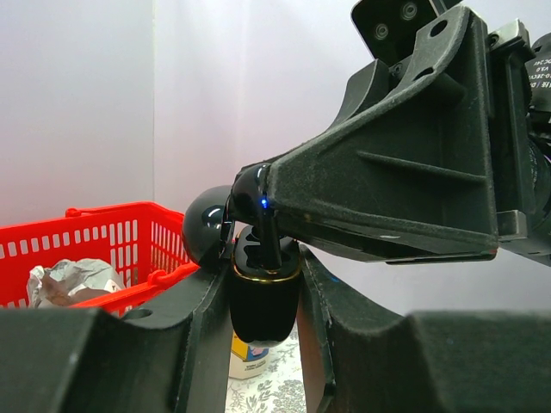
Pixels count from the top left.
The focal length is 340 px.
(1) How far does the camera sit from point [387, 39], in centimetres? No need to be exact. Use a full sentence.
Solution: Point [387, 39] has a depth from the camera of 19 cm.
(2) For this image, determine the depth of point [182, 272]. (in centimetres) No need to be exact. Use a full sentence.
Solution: The z-distance from the camera to point [182, 272] is 41 cm.
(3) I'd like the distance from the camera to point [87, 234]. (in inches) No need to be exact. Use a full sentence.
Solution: The range from the camera to point [87, 234] is 24 in.
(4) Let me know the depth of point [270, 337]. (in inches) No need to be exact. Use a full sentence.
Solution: Looking through the camera, point [270, 337] is about 5 in away.
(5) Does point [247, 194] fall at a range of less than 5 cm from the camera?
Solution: No.
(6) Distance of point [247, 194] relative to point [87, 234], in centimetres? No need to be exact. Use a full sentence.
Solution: distance from point [87, 234] to point [247, 194] is roughly 61 cm
